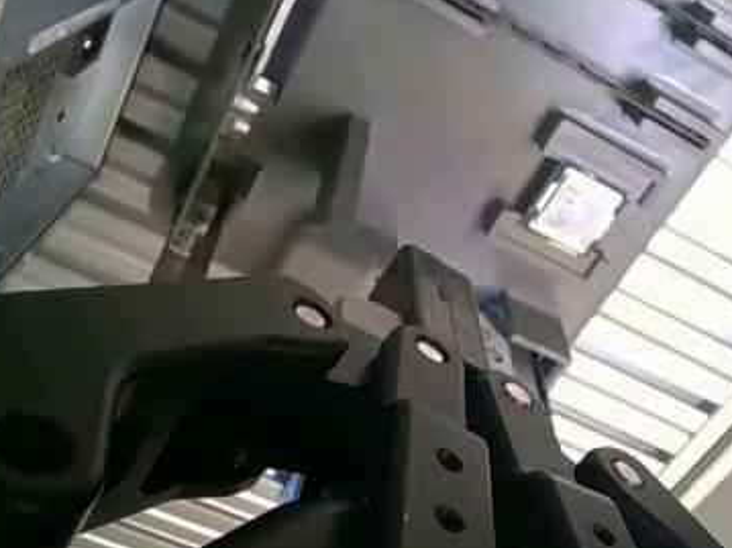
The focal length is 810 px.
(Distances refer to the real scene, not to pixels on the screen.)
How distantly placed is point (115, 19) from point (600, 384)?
0.292 metres

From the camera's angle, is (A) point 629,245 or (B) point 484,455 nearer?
(B) point 484,455

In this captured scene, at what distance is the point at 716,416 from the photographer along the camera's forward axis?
1.411 ft

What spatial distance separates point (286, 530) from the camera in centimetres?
7.9

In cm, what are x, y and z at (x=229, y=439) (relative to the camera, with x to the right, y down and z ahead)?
(-1.8, 2.2, 10.8)

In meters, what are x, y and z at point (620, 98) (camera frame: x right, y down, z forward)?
(0.108, -0.074, 0.342)

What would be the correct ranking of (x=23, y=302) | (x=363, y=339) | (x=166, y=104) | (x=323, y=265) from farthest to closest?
(x=166, y=104) → (x=323, y=265) → (x=363, y=339) → (x=23, y=302)

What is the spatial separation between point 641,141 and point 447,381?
266 millimetres

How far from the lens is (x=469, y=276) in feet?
1.264

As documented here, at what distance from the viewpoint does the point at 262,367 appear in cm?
10.4

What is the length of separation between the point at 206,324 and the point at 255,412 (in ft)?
0.051

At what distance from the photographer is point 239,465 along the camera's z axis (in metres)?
0.109

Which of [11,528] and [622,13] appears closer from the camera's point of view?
[11,528]

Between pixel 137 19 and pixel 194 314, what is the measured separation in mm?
269

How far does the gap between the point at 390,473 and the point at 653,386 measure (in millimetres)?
373

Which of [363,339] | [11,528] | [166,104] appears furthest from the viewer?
[166,104]

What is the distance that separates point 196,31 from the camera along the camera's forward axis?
34.7 centimetres

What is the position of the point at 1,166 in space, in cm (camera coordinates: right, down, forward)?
(-12.3, -3.6, 27.7)

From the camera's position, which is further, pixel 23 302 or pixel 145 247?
pixel 145 247

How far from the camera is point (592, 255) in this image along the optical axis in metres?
0.370

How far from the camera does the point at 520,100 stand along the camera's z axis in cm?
34.5

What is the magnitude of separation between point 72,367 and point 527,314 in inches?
12.42

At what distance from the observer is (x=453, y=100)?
0.347 m
